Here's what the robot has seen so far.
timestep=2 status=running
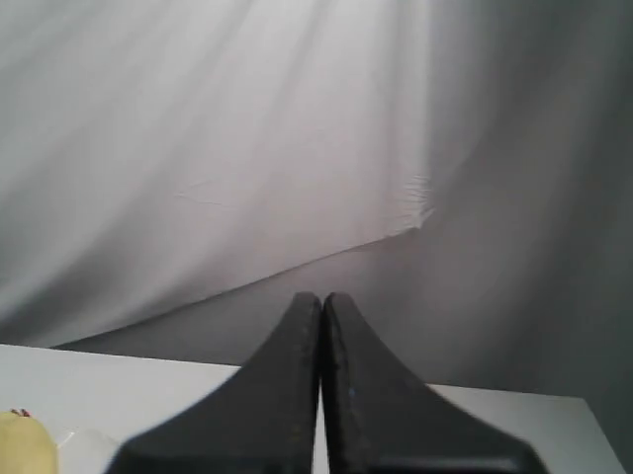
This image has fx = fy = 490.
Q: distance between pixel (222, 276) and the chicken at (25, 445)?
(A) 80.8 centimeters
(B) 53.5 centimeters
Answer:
B
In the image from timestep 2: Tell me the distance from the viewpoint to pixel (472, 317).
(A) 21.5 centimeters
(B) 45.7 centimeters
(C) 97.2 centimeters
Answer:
C
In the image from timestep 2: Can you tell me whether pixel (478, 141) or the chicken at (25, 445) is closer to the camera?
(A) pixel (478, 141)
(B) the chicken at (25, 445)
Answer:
B
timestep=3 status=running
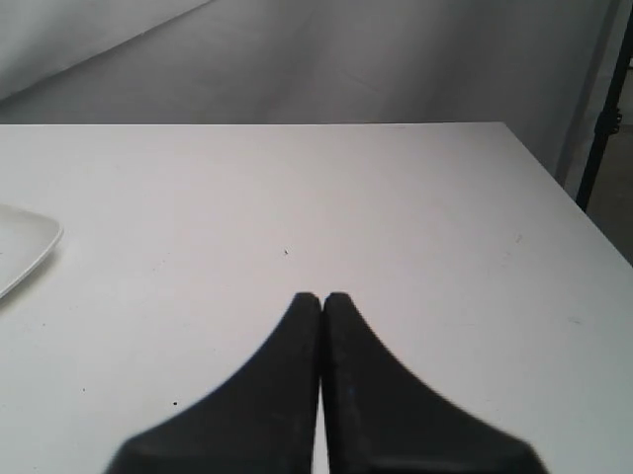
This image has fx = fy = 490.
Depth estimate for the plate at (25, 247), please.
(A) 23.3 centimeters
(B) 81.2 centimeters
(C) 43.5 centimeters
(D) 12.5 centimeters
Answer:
C
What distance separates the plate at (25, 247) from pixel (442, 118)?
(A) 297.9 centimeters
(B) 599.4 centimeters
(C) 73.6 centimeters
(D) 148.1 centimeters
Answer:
C
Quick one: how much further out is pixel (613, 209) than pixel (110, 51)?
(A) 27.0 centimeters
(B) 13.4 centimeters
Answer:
B
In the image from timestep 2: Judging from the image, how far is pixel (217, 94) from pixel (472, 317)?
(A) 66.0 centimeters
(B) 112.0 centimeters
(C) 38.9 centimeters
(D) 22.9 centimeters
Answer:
A
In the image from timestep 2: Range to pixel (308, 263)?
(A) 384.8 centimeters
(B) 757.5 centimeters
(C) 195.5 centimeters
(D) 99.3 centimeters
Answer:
D
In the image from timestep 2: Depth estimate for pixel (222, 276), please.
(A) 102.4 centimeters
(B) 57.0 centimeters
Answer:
A
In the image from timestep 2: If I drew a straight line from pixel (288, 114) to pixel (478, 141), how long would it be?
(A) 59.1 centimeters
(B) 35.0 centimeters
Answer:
B
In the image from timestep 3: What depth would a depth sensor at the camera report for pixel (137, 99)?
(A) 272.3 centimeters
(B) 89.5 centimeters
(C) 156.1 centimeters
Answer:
B
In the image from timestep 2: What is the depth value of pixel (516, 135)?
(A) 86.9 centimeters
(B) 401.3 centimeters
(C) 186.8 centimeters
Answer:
A
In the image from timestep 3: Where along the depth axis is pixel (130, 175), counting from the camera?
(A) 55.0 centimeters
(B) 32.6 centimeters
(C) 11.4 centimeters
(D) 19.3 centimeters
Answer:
A
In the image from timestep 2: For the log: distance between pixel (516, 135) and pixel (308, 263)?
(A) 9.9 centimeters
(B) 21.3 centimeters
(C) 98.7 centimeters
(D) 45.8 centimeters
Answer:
D
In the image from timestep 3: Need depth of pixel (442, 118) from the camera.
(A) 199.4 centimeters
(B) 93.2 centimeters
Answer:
B
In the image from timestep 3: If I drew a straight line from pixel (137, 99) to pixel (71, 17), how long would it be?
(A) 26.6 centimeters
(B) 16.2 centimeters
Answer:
B
